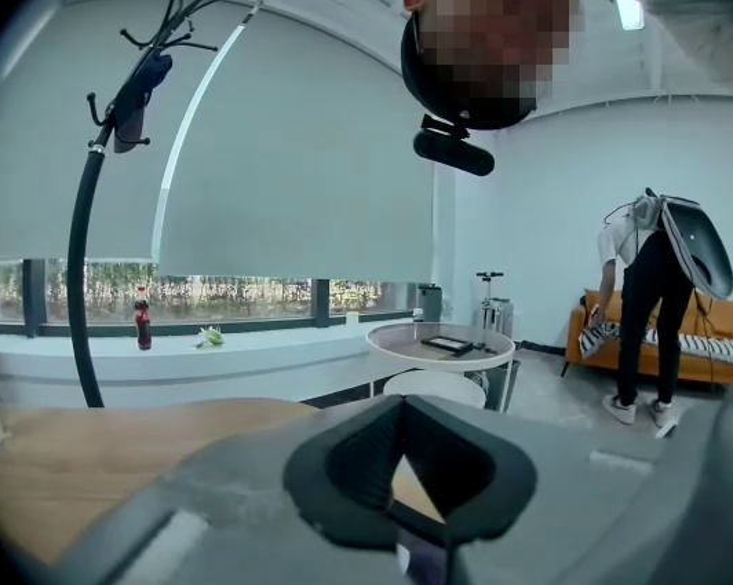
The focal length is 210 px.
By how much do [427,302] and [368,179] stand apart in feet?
2.917

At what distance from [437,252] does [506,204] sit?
1.233 m

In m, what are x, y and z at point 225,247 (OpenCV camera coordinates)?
(-0.640, -0.201, 0.860)

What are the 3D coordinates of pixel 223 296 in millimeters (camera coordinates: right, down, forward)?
(-735, 22, 991)

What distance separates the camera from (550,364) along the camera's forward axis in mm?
1322

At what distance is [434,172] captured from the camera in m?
1.550

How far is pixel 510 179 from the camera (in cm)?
181.9

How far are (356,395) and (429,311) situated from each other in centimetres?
71.0

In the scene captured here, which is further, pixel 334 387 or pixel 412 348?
pixel 334 387

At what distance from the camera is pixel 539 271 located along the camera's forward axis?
164.8 centimetres

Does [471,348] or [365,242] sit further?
[365,242]

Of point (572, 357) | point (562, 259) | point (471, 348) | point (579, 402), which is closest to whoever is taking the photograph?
point (471, 348)

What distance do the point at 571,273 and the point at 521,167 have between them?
1.287 metres

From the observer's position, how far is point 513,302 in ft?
6.097

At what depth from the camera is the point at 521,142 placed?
165.6 centimetres

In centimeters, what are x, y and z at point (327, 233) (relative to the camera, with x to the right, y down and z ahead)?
(-21.6, -31.9, 110.7)

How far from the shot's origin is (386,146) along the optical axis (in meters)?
1.270

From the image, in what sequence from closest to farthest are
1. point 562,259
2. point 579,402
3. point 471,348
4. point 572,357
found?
point 471,348
point 579,402
point 572,357
point 562,259

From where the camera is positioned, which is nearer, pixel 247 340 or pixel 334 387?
pixel 247 340

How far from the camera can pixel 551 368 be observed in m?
1.250

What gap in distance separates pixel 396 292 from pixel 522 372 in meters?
1.201

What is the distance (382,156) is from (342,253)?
74.9cm

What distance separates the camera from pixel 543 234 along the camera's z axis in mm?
1597
